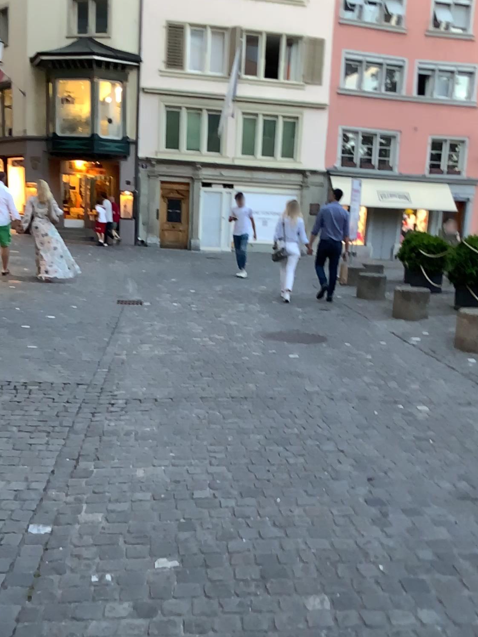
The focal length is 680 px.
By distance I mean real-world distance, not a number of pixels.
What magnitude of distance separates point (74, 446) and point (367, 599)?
2.00m

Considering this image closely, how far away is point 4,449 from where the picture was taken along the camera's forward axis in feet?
12.0

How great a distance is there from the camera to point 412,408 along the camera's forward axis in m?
4.81

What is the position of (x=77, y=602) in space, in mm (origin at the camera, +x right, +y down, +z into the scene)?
(-547, 965, 2270)

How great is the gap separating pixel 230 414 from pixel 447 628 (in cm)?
243

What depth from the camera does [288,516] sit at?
2.96m

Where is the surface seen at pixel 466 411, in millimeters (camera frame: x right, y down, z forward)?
(1646, 676, 4822)

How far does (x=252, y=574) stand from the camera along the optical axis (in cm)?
247

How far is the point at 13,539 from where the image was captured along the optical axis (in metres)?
2.70

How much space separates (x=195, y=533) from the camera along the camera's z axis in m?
2.79

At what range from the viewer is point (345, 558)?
8.55 ft

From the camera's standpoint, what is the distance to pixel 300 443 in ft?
13.0

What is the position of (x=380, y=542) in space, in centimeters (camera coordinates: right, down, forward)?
(59, 93, 275)

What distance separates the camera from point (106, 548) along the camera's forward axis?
2.65 m
